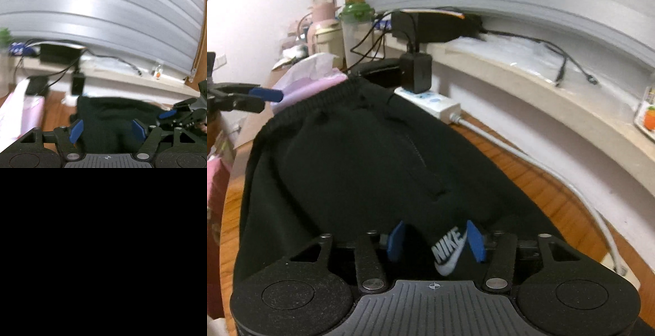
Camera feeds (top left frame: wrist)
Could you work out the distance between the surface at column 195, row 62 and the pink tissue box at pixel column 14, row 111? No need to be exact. roughly 82 centimetres
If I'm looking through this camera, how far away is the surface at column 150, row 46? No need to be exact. roughly 48 centimetres
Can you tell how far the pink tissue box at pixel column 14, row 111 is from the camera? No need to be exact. roughly 13 centimetres
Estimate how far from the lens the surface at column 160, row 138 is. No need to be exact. roughly 7 centimetres
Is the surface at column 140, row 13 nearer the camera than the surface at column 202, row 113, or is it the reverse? the surface at column 202, row 113
